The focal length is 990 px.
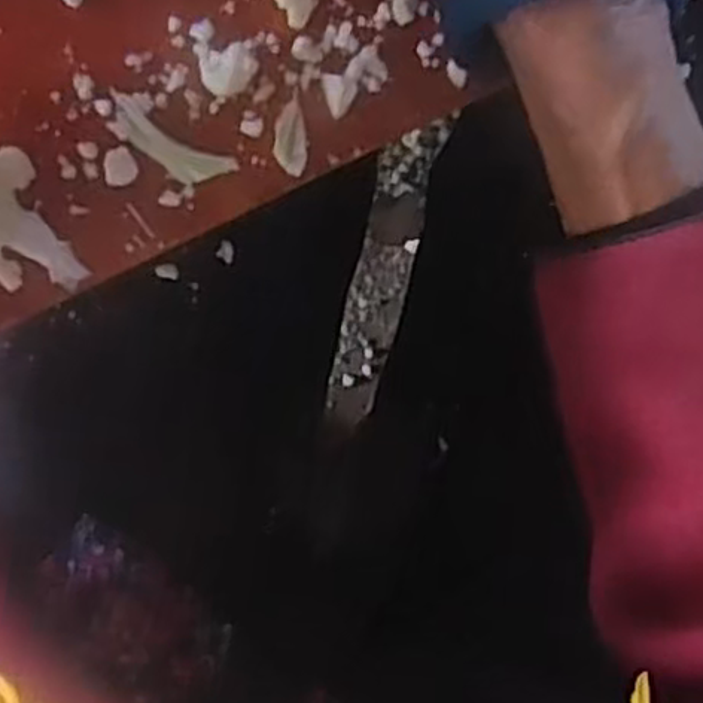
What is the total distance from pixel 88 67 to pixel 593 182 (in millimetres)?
154

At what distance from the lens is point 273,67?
1.005 ft

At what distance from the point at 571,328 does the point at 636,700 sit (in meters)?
0.105

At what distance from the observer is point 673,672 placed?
0.961ft

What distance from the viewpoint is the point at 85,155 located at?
0.306 m

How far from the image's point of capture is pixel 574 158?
28.1cm

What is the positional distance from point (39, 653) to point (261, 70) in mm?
194

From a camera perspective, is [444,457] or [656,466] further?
[444,457]

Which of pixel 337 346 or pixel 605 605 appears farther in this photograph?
pixel 337 346

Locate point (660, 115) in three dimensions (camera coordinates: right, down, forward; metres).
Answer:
(0.083, -0.063, 0.269)

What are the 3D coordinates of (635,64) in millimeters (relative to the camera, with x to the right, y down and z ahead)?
(75, -76, 267)

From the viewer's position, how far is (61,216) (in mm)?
308

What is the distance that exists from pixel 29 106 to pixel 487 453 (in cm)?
21.4

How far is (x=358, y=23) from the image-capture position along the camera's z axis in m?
0.307

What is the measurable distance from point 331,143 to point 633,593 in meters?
0.166

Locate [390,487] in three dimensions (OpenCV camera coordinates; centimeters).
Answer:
(1.6, 5.6, 40.8)

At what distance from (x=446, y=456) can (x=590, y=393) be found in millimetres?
118

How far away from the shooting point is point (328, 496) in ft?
1.344

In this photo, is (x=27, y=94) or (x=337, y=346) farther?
(x=337, y=346)

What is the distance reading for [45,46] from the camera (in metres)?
0.302

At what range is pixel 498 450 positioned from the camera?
0.398 m
